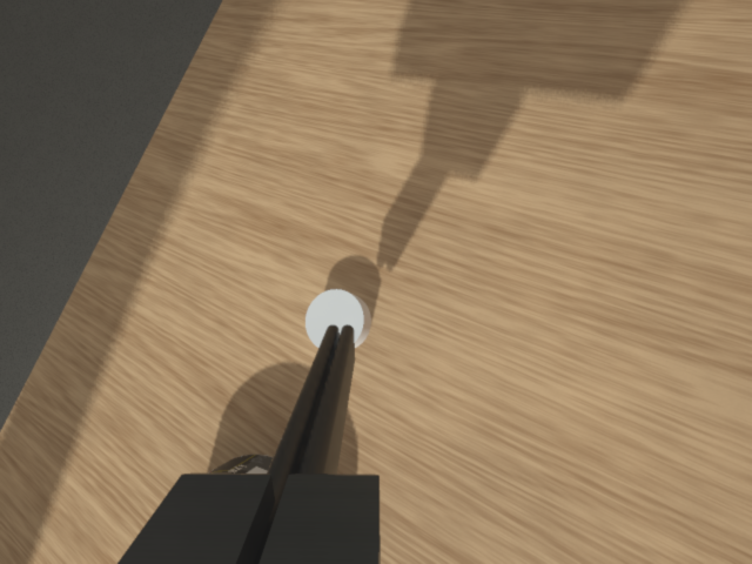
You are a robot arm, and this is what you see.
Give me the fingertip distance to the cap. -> Approx. 2.8 centimeters.
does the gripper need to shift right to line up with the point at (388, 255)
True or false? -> True.
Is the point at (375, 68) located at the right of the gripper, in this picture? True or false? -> True.
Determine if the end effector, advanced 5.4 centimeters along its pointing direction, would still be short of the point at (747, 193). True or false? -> False.
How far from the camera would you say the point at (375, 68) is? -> Approx. 18.5 centimeters.
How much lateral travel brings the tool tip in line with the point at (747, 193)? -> Right by 17.8 centimeters.
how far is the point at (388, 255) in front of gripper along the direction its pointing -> Approx. 5.1 centimeters.
